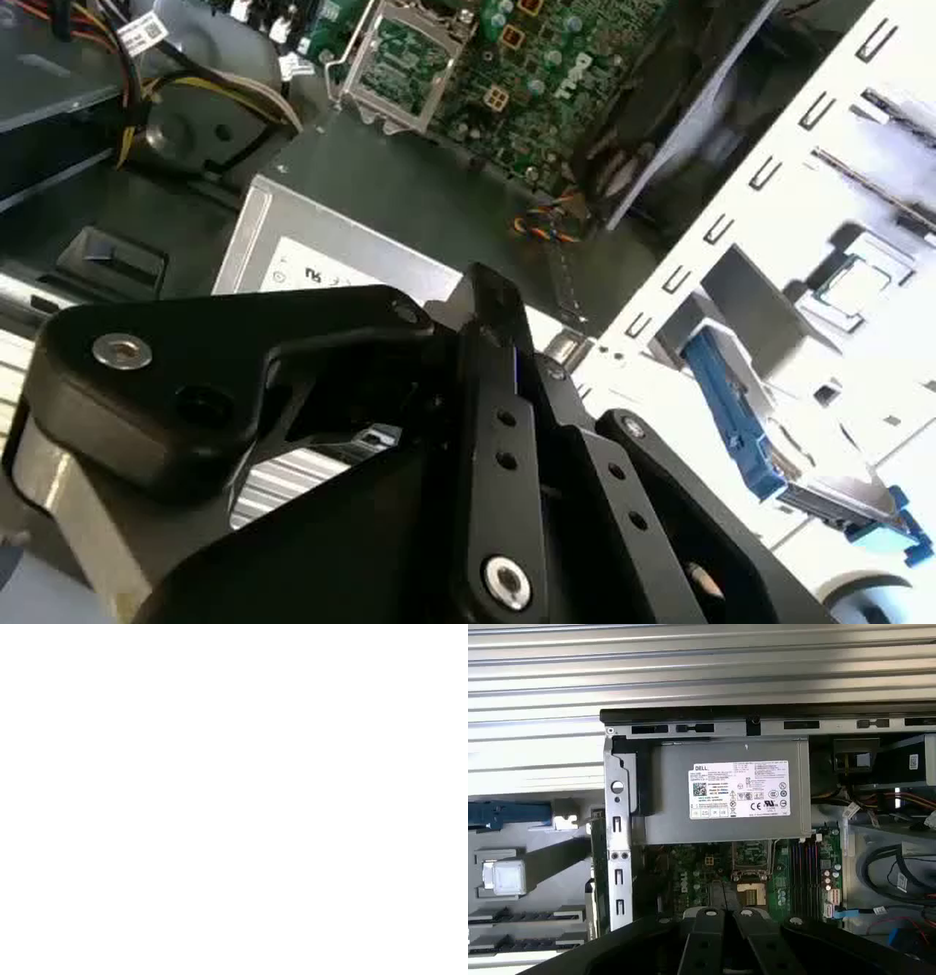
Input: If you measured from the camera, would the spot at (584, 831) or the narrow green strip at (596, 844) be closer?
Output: The narrow green strip at (596, 844)
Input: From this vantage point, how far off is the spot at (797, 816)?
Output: 0.224 metres
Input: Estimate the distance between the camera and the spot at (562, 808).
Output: 0.351 metres
